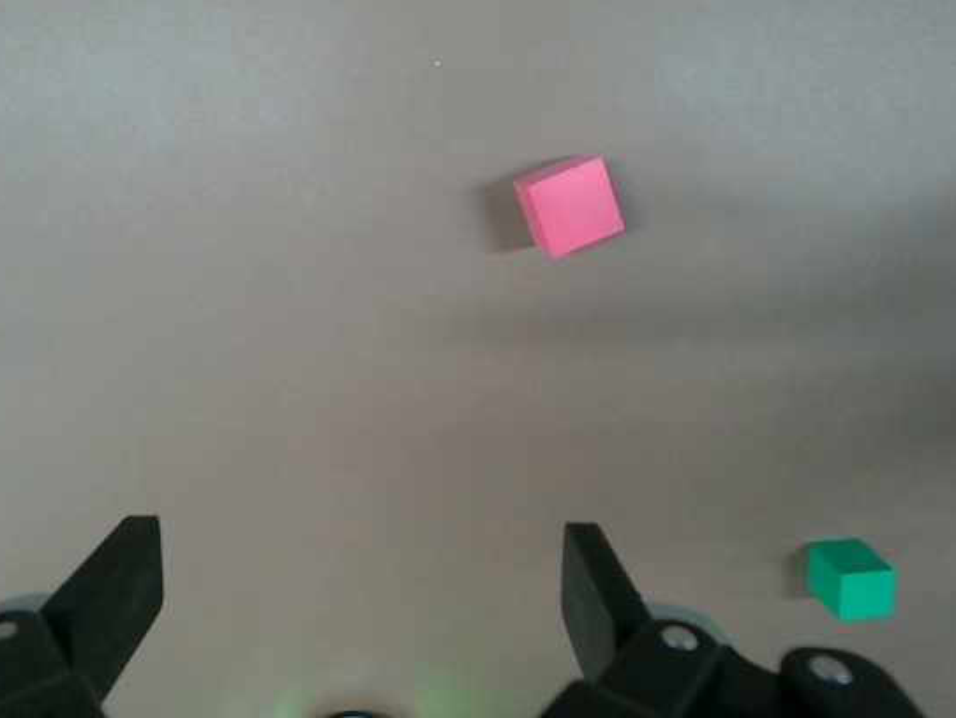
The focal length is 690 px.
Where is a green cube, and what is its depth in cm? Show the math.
Location: (851, 579)
Endpoints: (850, 538), (850, 620)
Size in the image = 620 − 538 = 82 px
True size ≈ 7.4 cm
Distance = focal length × true size ÷ size in the image = 690 × 7.4 ÷ 82 = 62.3 cm
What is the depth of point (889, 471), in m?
0.644
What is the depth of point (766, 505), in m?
0.649
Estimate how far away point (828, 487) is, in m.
0.646
